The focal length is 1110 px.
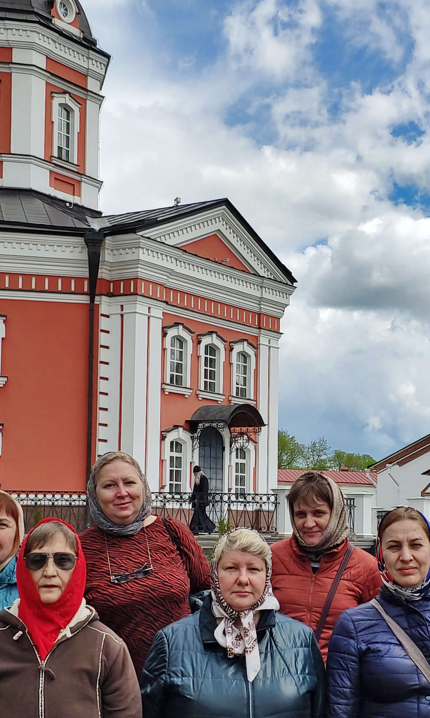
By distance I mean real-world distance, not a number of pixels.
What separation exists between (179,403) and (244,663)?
20604 mm

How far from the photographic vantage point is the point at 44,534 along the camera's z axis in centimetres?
335

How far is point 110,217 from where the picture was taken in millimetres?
26865

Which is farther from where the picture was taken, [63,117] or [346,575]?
[63,117]

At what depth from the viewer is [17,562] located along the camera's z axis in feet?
11.4

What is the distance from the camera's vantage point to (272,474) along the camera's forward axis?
26022mm

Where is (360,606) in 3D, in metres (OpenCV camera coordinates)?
(0.47, 0.80, 3.54)

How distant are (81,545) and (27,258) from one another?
18962 millimetres

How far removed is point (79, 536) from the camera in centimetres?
429

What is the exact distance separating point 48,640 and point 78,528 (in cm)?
1742

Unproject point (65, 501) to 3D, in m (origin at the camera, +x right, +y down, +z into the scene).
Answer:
(-2.79, 2.68, 21.10)

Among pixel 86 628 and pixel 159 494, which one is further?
pixel 159 494

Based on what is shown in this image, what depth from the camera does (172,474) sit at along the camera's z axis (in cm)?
2344

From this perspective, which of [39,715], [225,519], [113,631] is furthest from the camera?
[225,519]

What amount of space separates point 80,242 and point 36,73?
4031mm

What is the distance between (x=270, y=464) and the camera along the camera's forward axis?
1018 inches

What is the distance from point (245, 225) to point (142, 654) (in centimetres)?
2226

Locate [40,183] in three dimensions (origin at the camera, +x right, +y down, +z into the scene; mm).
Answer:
(-3697, -3732, 24107)

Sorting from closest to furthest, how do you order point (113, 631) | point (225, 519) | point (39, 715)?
point (39, 715)
point (113, 631)
point (225, 519)

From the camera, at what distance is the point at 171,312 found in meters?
23.7

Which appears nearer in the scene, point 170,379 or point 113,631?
point 113,631

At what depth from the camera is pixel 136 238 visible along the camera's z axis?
2268 centimetres

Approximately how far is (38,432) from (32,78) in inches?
298
